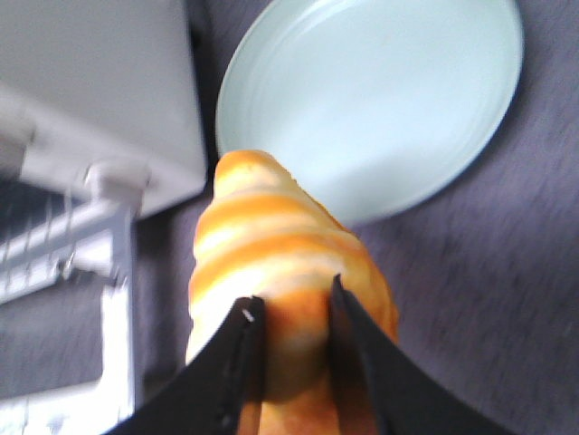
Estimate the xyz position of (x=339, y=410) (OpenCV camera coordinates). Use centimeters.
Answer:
(0.8, 3.0, 6.6)

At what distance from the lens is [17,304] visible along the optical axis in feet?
1.40

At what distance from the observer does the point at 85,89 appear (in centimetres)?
23.3

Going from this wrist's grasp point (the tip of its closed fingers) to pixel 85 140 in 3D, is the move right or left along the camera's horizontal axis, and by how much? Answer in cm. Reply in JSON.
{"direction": "left", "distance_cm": 10.8}

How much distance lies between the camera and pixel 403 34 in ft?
0.95

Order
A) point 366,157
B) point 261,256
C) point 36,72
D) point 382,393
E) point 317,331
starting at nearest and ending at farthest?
point 382,393 → point 317,331 → point 261,256 → point 36,72 → point 366,157

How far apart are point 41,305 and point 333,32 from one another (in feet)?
1.13

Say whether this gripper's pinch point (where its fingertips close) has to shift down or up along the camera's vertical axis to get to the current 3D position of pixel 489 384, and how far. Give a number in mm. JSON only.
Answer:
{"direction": "down", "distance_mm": 52}

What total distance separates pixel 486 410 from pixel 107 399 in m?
0.22

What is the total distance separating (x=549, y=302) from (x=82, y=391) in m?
0.29

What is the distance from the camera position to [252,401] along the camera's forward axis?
2.73 inches

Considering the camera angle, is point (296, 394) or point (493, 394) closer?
point (296, 394)

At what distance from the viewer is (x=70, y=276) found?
0.29 m

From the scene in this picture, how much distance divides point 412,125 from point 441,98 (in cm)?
2.2

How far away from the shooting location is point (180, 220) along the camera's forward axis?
0.35m

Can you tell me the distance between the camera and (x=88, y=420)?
0.29 metres

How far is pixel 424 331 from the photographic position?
0.768 feet

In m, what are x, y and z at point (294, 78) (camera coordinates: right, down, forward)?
(0.006, -0.093, 0.324)

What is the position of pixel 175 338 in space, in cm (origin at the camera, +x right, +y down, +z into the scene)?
(-7.8, 9.3, 31.7)

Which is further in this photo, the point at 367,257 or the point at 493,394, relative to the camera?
the point at 493,394

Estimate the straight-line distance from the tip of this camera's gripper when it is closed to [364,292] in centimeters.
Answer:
2.0

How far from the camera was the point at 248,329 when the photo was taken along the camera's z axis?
0.09 metres

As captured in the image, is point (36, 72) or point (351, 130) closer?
point (36, 72)

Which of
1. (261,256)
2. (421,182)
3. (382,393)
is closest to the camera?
(382,393)

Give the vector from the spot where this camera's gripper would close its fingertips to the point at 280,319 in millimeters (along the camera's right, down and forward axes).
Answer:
(-4, -6, -14)

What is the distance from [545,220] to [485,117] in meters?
0.06

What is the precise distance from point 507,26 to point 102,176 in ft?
0.79
